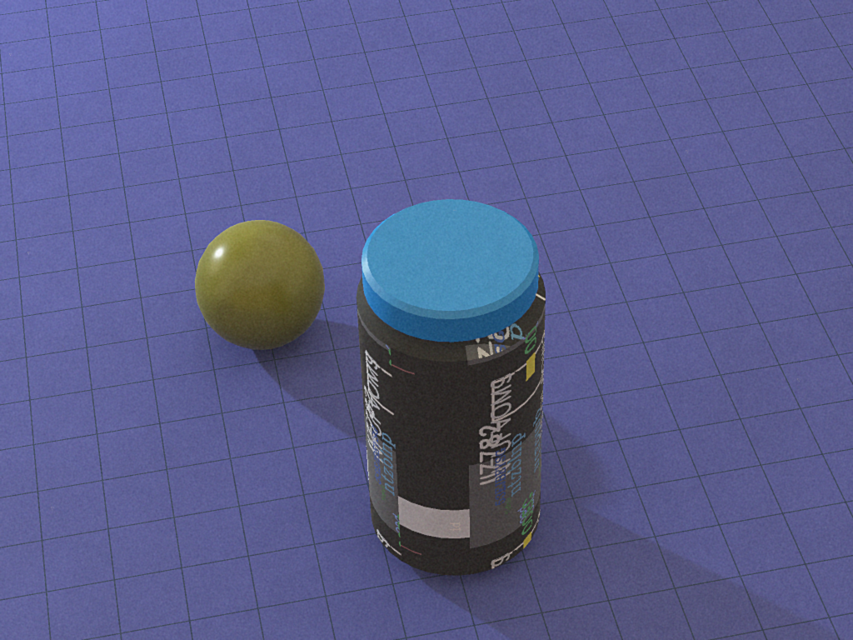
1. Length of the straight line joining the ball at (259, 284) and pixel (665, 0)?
roughly 340 millimetres
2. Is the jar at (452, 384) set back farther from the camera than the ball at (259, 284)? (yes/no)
no
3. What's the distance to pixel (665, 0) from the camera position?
roughly 1047 millimetres
